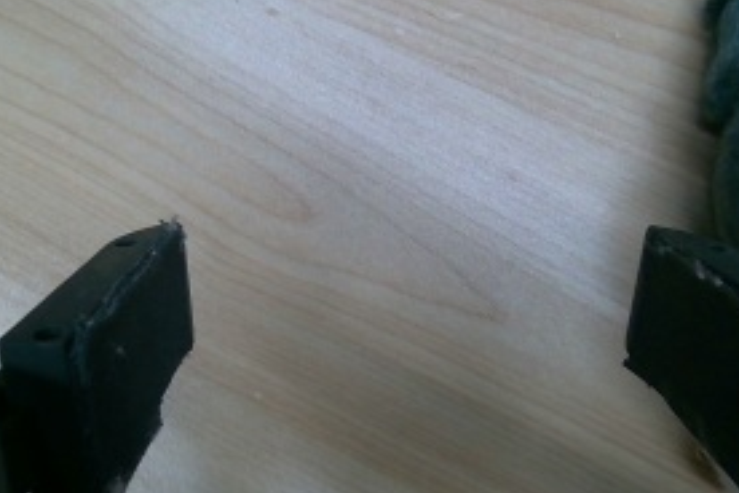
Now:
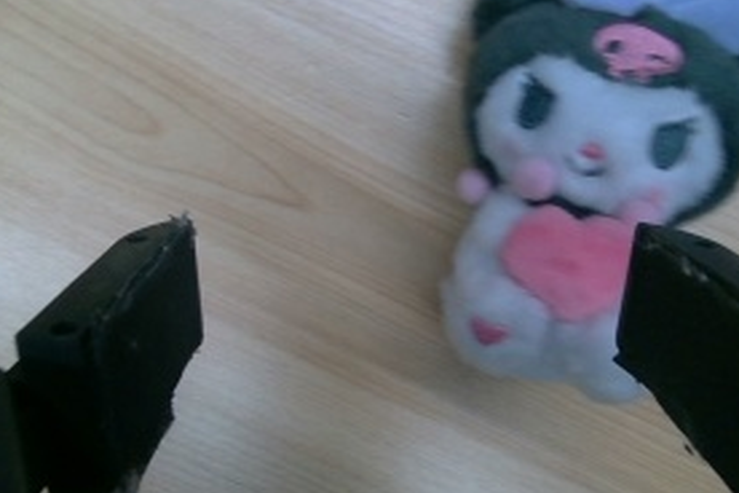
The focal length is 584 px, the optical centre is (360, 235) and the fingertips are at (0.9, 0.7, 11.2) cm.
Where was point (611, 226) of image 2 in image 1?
out of view
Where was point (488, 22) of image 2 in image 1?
out of view
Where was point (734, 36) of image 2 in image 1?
out of view
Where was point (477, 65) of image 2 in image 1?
out of view
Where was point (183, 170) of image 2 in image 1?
[342, 268]
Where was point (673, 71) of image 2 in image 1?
out of view
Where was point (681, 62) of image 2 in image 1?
out of view
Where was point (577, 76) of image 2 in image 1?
out of view
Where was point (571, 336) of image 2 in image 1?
out of view
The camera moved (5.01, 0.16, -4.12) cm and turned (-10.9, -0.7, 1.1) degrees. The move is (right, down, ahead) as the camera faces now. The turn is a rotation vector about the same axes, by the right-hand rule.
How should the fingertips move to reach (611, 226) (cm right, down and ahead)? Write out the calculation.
Same point in image 1: out of view, so can't triangulate
Estimated depth ≈ 13.2 cm
Right of the camera = (x - centre x) · depth / focal length = (611 - 360) · 13.2 / 584 = 5.7 cm
Down from the camera = (y - centre y) · depth / focal length = (226 - 235) · 13.2 / 584 = -0.2 cm
Offset = (right, down, depth) - fingertips = (5.7, -0.2, 13.2) - (0.9, 0.7, 11.2) = (4.8, -0.9, 2.0) cm
Between the fingers? no
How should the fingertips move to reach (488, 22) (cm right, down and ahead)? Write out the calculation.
Same point in image 1: out of view, so can't triangulate
Estimated depth ≈ 16.3 cm
Right of the camera = (x - centre x) · depth / focal length = (488 - 360) · 16.3 / 584 = 3.6 cm
Down from the camera = (y - centre y) · depth / focal length = (22 - 235) · 16.3 / 584 = -5.9 cm
Offset = (right, down, depth) - fingertips = (3.6, -5.9, 16.3) - (0.9, 0.7, 11.2) = (2.7, -6.6, 5.1) cm
Between the fingers? no
